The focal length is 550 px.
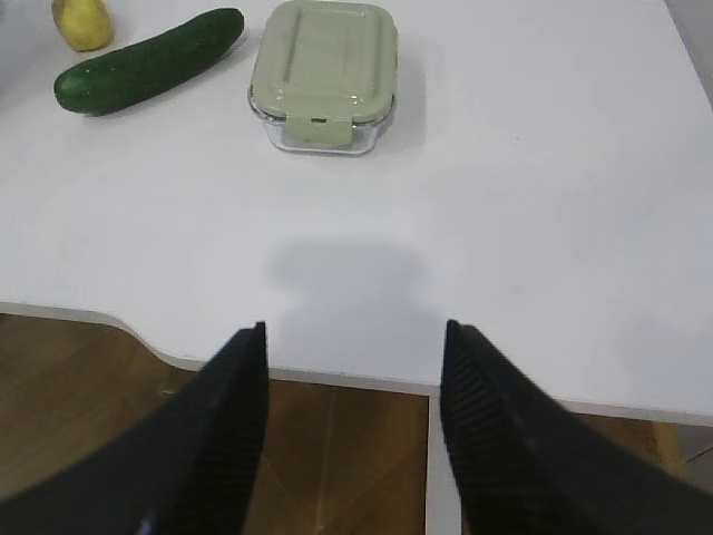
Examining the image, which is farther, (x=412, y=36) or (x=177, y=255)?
(x=412, y=36)

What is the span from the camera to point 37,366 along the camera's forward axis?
4.005 ft

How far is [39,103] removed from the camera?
45.2cm

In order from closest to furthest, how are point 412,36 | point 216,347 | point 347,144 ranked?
point 216,347, point 347,144, point 412,36

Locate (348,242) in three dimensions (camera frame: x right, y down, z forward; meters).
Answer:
(-0.008, -0.003, 0.375)

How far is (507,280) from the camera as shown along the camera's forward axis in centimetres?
36.0

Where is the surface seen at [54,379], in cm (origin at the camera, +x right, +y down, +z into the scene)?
(-66.6, 28.9, 120.4)

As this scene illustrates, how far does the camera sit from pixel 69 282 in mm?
351

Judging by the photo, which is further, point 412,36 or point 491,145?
point 412,36

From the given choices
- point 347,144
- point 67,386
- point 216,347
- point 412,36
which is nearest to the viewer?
point 216,347

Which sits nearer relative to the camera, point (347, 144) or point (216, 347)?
point (216, 347)

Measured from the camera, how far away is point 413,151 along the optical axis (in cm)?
43.0

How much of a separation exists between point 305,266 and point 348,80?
0.137 meters

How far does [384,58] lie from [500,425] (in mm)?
367

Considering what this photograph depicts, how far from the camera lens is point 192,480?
69mm

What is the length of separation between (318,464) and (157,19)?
0.917m

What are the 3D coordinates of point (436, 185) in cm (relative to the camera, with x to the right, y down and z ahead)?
(5.8, -4.6, 40.8)

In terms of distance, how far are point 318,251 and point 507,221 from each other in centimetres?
13.7

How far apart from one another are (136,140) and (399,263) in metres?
0.229

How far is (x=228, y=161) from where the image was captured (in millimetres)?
418

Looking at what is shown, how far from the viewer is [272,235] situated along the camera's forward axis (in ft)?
1.238

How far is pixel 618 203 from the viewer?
1.319 ft

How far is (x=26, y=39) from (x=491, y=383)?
0.570 meters
